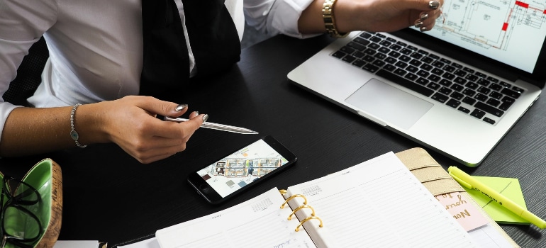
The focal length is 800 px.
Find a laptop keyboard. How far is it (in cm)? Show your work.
Location: (431, 76)
Endpoints: (346, 44), (510, 104)
Span in the image = √((510 − 346)² + (104 − 44)²) = 175 px
Actual span ≈ 24.2 cm
Distance from the camera = focal length × actual span / span in the image = 800 × 24.2 / 175 = 110.6 cm
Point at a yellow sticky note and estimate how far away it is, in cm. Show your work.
Location: (506, 191)
Endpoints: (472, 176), (528, 223)
Span in the image = √((528 − 472)² + (223 − 176)²) = 73 px
Actual span ≈ 8.6 cm
Distance from the camera = focal length × actual span / span in the image = 800 × 8.6 / 73 = 94.2 cm
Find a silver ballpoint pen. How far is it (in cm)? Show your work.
Location: (215, 126)
Endpoints: (163, 117), (257, 133)
Span in the image = √((257 − 163)² + (133 − 117)²) = 95 px
Actual span ≈ 12.1 cm
Distance from the camera = focal length × actual span / span in the image = 800 × 12.1 / 95 = 101.9 cm
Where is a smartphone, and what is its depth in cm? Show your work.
Location: (242, 169)
Endpoints: (196, 189), (287, 149)
Span in the image = √((287 − 196)² + (189 − 149)²) = 99 px
Actual span ≈ 12.2 cm
Distance from the camera = focal length × actual span / span in the image = 800 × 12.2 / 99 = 98.6 cm
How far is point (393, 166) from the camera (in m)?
0.951
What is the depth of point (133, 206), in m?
0.949
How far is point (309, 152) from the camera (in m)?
1.005
